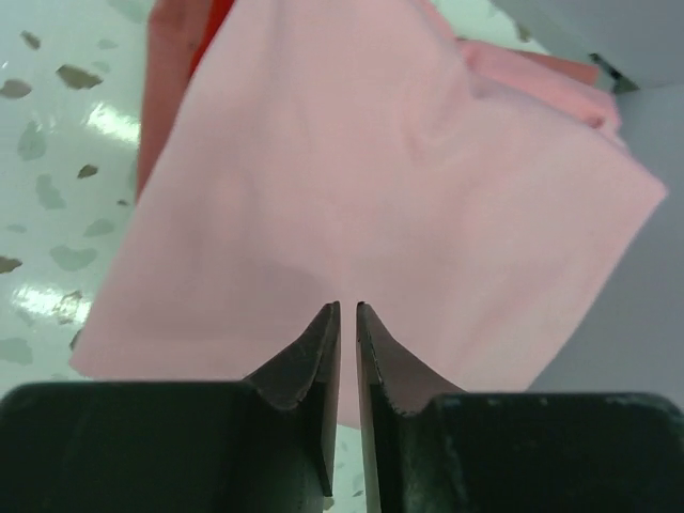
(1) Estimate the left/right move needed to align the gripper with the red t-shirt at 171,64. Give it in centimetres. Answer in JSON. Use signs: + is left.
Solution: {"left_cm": 8.6}
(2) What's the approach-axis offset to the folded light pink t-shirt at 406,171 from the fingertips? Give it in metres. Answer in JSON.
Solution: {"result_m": 0.088}
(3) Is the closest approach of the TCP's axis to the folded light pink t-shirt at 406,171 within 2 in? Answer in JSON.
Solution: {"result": true}
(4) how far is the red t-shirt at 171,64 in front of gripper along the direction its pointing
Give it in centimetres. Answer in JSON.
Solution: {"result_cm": 12.2}
